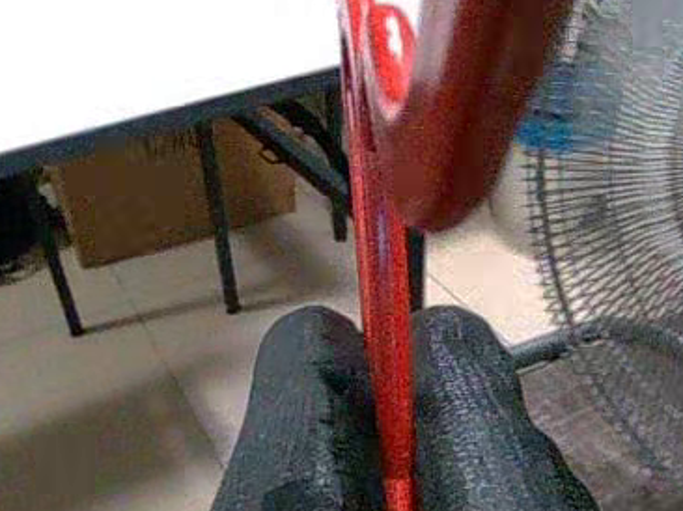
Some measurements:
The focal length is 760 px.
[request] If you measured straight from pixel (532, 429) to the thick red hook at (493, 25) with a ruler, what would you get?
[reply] 3.8 centimeters.
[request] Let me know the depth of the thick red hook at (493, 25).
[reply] 5.0 centimeters.
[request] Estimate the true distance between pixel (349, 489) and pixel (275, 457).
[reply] 0.7 centimeters.
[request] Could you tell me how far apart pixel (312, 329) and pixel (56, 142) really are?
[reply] 48.6 centimeters.
